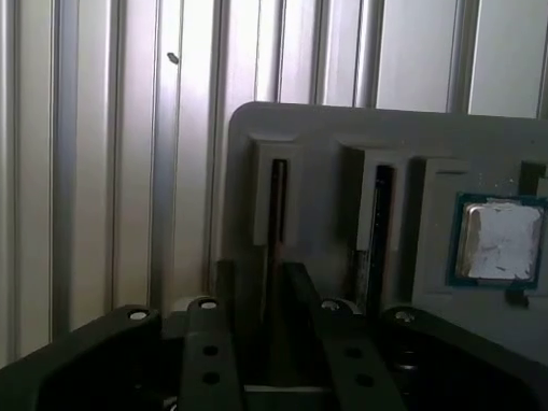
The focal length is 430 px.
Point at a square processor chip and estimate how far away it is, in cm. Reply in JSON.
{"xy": [497, 229], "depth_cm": 16.0}
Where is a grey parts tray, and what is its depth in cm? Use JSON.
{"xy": [315, 155], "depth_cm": 16.4}
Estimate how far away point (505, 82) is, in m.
0.174
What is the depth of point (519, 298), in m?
0.176
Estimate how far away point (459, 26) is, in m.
0.171
